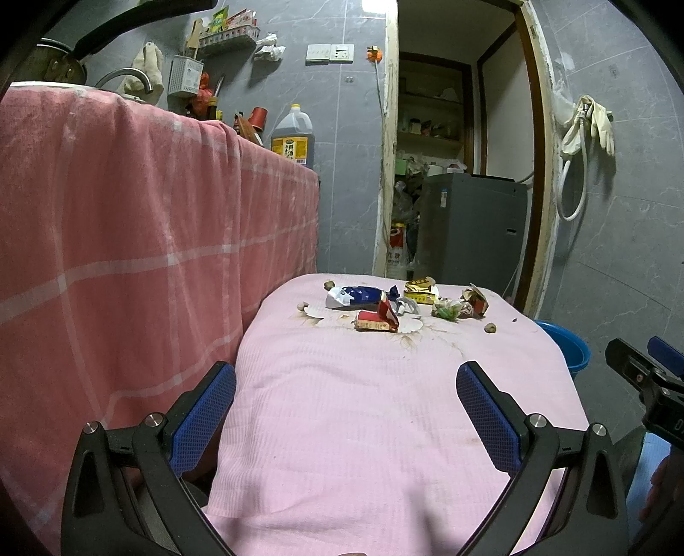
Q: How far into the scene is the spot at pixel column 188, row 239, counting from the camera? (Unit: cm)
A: 19.9 centimeters.
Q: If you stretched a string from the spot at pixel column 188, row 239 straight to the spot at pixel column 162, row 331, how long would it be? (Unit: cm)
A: 8.2 centimeters.
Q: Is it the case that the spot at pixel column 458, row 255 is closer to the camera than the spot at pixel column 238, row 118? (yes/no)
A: No.
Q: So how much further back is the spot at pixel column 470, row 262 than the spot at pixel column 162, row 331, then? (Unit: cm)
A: 109.1 centimeters.
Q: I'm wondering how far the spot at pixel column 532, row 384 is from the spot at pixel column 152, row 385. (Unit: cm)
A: 37.9 centimeters.
